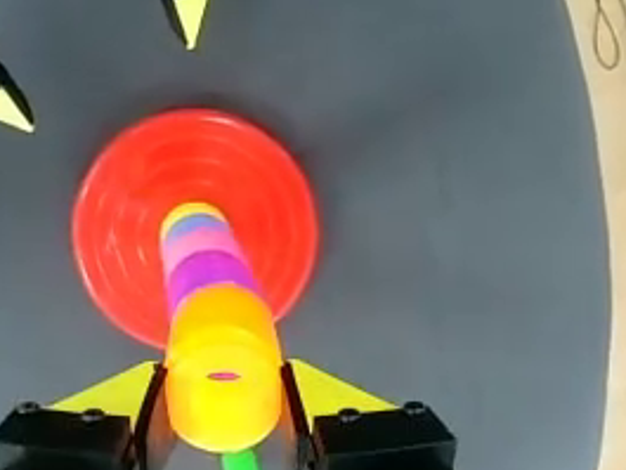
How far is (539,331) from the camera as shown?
0.430 meters

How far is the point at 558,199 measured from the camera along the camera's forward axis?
1.345 feet

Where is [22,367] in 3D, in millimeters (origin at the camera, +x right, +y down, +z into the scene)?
(-226, 112, 340)

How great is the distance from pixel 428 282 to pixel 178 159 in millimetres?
216

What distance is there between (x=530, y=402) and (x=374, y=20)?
380mm

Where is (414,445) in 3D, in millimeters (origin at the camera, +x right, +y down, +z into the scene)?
(18, 36, 80)

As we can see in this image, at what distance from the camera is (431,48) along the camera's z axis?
362mm

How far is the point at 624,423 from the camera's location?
1480mm

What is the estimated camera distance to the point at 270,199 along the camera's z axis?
0.335m

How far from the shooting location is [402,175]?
37.6 centimetres

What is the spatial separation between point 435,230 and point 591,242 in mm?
176

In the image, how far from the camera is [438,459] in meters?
0.081

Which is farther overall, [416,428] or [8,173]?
[8,173]

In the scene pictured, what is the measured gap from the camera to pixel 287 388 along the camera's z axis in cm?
10.8

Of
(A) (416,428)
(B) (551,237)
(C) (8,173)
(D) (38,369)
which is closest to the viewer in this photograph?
(A) (416,428)

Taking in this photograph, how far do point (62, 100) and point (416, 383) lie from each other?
36.1 centimetres

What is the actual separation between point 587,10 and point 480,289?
3.920ft

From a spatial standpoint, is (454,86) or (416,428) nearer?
(416,428)

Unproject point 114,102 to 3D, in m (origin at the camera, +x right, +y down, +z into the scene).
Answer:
(-0.138, -0.092, 0.322)

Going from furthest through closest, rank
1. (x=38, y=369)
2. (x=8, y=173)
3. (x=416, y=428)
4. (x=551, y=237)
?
(x=551, y=237) → (x=38, y=369) → (x=8, y=173) → (x=416, y=428)

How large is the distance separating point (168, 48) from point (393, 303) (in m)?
0.257

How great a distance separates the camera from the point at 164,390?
10.4 cm

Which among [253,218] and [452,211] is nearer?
[253,218]
